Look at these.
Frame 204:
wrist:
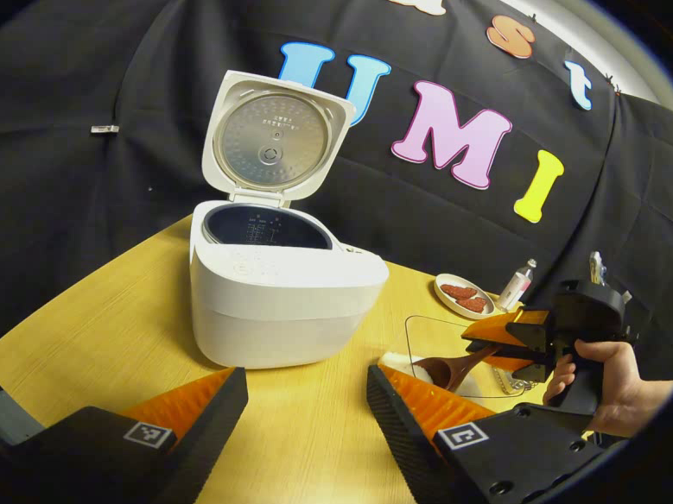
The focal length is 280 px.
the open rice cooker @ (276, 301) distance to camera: 25 cm.
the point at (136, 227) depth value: 76 cm.
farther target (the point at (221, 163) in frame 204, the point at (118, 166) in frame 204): The point at (118, 166) in frame 204.
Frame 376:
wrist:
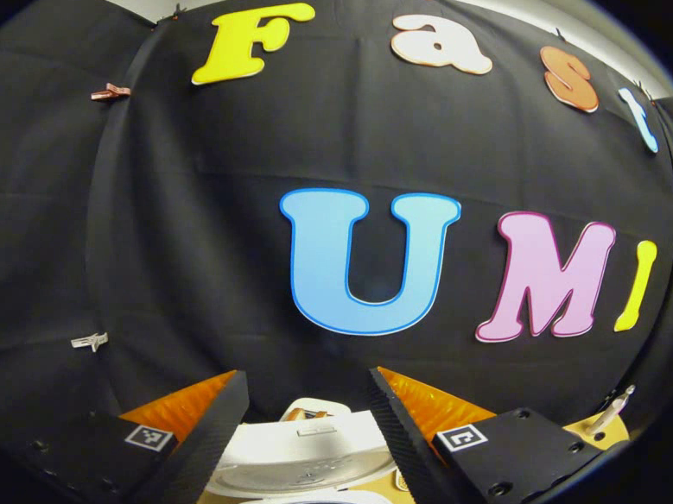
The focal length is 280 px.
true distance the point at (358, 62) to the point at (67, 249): 83 cm.
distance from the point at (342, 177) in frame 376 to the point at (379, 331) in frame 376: 34 cm.
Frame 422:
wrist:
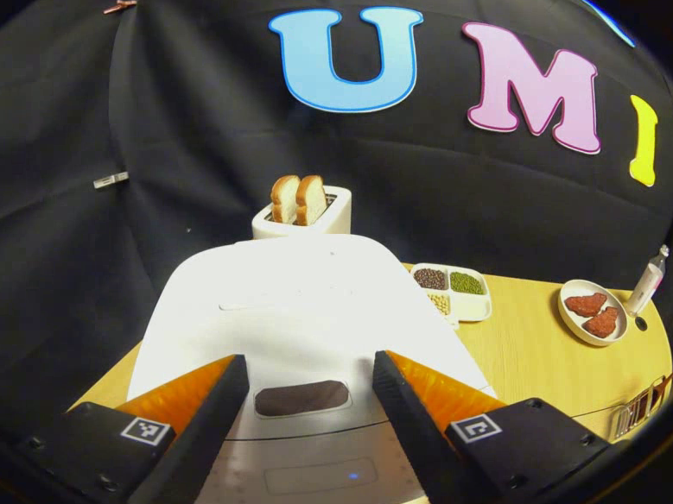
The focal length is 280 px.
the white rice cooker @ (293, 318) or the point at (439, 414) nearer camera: The point at (439, 414).
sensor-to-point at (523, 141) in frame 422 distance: 44 cm.
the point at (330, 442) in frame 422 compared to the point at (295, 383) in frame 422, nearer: The point at (330, 442) in frame 422.
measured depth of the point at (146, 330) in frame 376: 52 cm.
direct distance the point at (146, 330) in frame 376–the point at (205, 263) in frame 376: 26 cm.
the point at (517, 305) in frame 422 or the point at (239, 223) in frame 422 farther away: The point at (239, 223) in frame 422.
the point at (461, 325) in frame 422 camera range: 41 cm.
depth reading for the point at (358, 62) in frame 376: 47 cm.
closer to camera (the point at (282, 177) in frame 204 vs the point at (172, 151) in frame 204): The point at (282, 177) in frame 204.
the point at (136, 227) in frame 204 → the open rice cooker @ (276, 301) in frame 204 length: 82 cm.
